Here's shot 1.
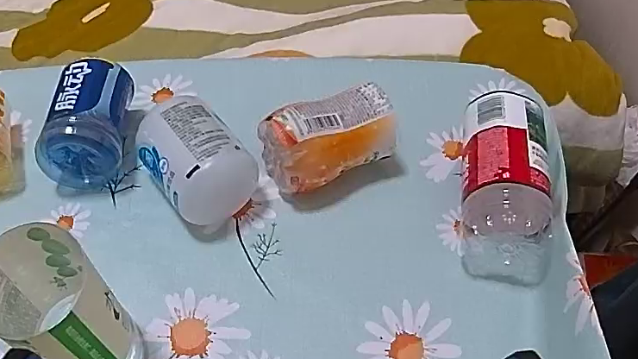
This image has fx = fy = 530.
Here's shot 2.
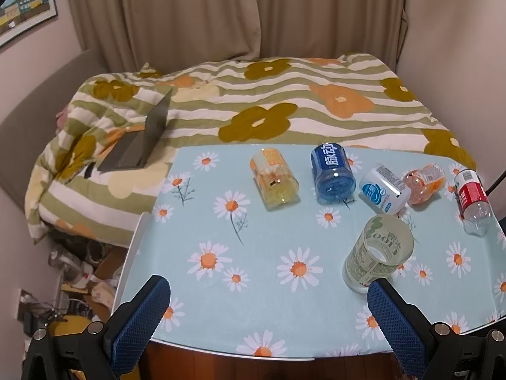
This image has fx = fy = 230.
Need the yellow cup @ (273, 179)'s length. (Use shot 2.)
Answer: Lengthwise, the yellow cup @ (273, 179) comes in at around 0.099 meters.
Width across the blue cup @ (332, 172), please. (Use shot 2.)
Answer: The real width of the blue cup @ (332, 172) is roughly 0.062 meters.
